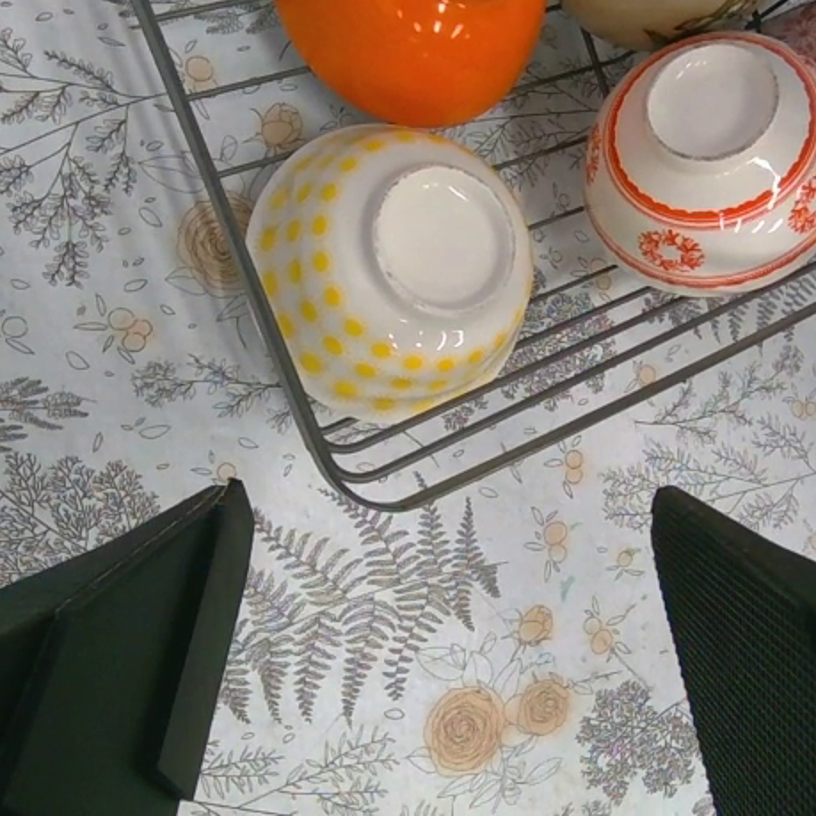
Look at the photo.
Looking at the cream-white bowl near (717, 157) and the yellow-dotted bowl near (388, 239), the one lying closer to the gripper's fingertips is the yellow-dotted bowl.
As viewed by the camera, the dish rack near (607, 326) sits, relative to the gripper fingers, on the right.
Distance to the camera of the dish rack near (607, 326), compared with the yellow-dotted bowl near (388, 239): farther.
